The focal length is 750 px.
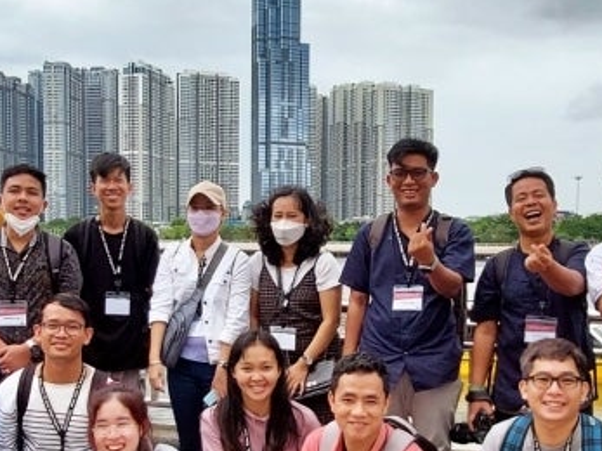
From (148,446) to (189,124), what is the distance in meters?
33.1

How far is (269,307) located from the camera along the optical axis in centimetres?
389

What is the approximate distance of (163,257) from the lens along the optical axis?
166 inches

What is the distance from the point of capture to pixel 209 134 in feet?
117

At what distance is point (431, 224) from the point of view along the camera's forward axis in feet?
12.0

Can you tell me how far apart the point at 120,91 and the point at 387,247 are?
96.8 ft

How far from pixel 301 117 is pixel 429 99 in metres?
24.0

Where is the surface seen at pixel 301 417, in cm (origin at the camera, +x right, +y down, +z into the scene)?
(2, 86, 336)

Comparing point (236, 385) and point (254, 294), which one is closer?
point (236, 385)

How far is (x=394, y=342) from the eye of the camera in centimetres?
355

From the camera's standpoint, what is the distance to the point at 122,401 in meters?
3.08

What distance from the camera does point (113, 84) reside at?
31.3 meters

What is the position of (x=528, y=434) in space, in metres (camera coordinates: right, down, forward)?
(0.90, 0.82, 2.83)

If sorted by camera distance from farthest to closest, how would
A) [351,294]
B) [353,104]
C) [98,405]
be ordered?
1. [353,104]
2. [351,294]
3. [98,405]

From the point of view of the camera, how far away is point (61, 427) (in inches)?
136

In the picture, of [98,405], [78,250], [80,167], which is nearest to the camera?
[98,405]

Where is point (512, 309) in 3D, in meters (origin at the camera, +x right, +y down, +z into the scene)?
(1.01, 0.40, 3.43)

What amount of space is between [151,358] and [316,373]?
0.93 meters

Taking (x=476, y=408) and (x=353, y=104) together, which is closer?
(x=476, y=408)

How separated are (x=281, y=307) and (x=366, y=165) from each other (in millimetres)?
30404

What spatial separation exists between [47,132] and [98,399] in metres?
27.0

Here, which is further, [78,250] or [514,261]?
[78,250]

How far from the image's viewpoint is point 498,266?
353 centimetres
